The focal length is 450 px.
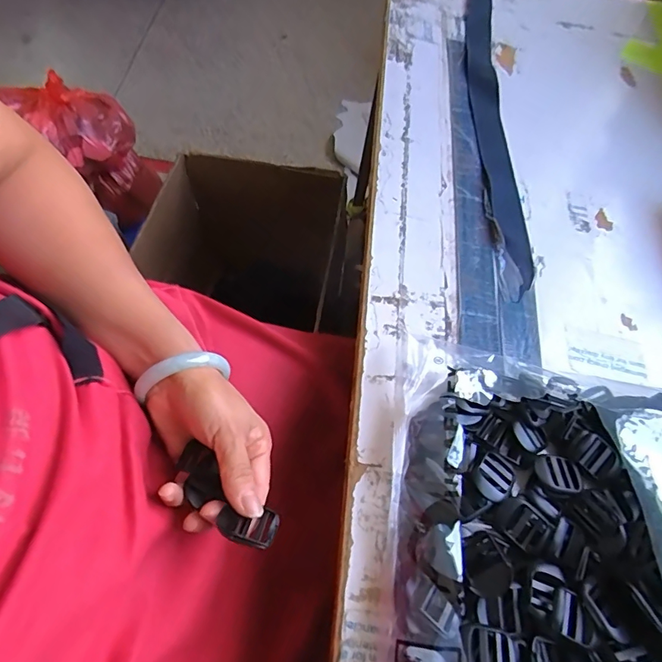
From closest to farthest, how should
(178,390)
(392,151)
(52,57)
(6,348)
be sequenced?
(6,348), (178,390), (392,151), (52,57)

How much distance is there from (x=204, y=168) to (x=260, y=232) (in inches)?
7.26

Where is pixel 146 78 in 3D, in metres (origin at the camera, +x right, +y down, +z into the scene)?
(-0.599, -0.826, 1.505)

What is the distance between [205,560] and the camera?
0.358 metres

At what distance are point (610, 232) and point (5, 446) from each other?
0.567 meters

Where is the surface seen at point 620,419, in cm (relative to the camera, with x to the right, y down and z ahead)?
(21.7, 6.6, 33.1)

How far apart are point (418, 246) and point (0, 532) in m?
0.384

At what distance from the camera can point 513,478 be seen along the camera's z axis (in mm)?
348

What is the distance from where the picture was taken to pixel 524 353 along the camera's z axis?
1.354 ft

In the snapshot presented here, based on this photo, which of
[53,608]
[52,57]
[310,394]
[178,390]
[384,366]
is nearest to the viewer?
[53,608]

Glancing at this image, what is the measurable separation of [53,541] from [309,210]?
0.829 meters

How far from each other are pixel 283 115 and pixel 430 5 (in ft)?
3.351

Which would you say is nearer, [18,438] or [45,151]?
[18,438]

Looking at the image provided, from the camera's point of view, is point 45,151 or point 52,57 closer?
point 45,151

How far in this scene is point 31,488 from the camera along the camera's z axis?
25.1 centimetres

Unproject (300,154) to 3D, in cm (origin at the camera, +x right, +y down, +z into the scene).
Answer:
(-10.1, -58.8, 151.0)

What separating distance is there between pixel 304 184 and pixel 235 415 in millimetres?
718

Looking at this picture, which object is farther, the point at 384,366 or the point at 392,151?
the point at 392,151

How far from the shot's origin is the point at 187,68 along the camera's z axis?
1.673 m

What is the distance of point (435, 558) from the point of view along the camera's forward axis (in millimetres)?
293

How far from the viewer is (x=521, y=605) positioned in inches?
11.85

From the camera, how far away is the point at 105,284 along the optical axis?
349mm

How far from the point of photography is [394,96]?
0.586 m
